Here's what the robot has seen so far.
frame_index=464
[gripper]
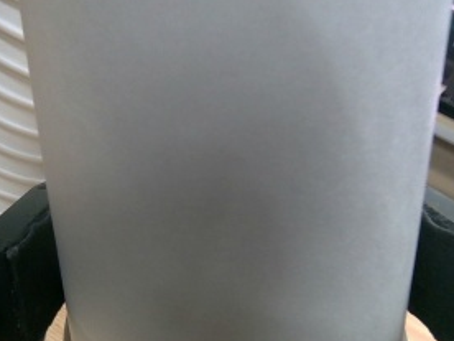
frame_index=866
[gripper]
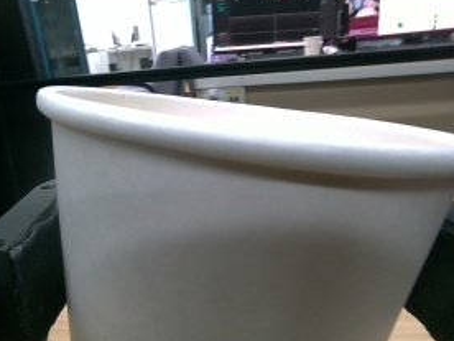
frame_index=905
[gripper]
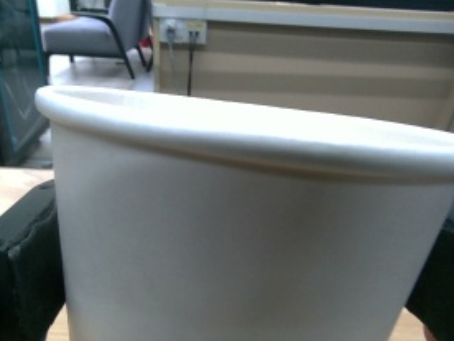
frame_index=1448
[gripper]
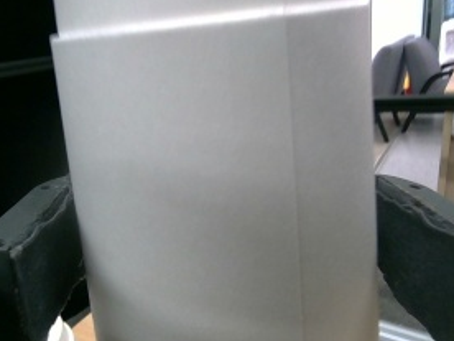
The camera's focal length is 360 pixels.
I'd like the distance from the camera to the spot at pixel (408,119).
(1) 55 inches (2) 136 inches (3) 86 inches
(2)

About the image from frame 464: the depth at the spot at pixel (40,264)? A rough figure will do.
3 inches

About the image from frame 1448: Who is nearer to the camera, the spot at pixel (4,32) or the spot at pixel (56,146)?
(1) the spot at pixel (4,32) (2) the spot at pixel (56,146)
(1)

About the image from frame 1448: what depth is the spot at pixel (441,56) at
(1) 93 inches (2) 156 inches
(2)

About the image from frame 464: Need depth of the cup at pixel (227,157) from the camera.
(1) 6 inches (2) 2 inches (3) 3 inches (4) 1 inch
(2)

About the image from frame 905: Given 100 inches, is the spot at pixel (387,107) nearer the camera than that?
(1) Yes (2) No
(1)

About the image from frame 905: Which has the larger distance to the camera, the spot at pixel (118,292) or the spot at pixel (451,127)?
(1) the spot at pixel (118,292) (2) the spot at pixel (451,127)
(2)

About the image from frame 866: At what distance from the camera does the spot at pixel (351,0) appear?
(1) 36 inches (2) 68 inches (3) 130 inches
(2)

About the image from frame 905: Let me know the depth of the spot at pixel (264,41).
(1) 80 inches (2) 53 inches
(2)

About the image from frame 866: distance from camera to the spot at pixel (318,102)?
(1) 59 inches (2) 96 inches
(1)

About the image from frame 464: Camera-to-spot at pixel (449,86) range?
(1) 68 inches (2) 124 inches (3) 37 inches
(1)

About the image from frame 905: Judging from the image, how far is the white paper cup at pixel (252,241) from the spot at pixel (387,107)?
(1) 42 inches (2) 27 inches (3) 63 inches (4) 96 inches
(3)

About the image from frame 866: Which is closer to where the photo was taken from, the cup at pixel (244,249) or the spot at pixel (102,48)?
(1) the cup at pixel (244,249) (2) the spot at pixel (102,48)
(1)

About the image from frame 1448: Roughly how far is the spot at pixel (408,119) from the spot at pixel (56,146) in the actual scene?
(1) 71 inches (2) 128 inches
(2)

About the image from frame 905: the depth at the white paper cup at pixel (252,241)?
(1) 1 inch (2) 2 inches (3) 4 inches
(2)

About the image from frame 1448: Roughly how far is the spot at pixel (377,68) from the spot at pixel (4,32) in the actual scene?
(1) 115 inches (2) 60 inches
(1)

